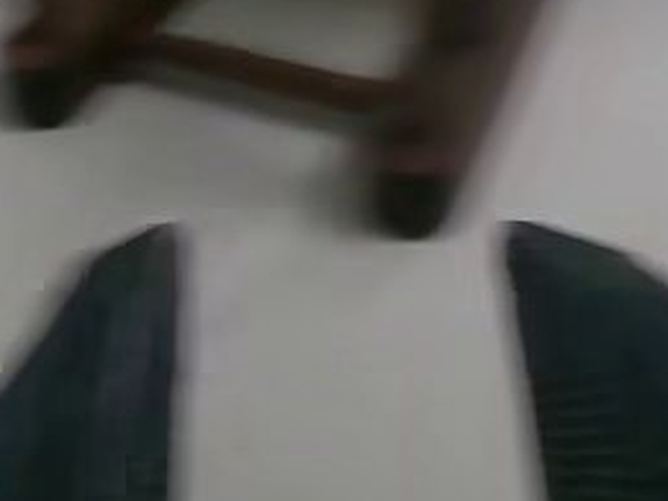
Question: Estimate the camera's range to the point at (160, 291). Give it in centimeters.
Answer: It's roughly 8.9 cm from the lens.

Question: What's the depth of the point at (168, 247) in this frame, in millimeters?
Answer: 94 mm from the camera.

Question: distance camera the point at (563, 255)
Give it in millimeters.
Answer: 92 mm or so.

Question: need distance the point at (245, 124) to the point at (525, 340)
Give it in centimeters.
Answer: roughly 17.5 cm

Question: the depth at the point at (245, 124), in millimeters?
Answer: About 263 mm.

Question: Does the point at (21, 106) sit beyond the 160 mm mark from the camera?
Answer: Yep.

